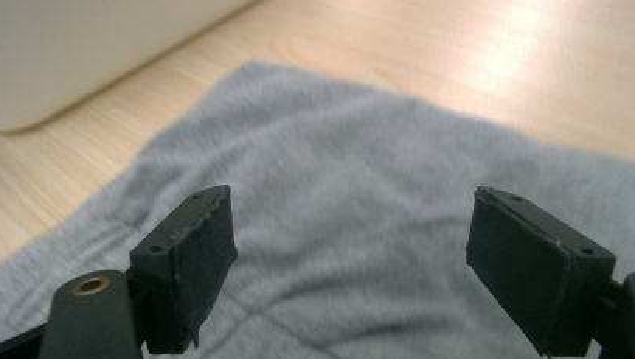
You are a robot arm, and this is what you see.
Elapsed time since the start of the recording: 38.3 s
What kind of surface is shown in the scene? A light wood-grain surface
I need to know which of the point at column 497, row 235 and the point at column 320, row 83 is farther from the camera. Probably the point at column 320, row 83.
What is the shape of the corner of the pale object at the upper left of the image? The corner of the pale object is rounded.
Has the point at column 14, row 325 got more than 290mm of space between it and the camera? no
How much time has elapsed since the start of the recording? The elapsed time since the start of the recording is 38.3 s.
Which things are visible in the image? Grey cloth, dark gripper fingers, pale object, wooden surface
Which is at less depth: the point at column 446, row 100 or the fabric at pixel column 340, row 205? The fabric at pixel column 340, row 205 is in front.
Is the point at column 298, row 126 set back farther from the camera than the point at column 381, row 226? yes
